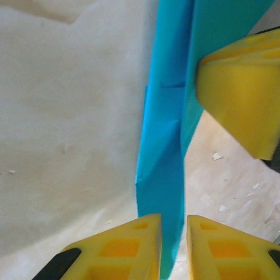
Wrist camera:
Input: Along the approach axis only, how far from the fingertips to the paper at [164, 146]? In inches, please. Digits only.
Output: 0.9
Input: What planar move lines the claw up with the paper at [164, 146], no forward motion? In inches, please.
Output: 0.2 left and 1.0 up
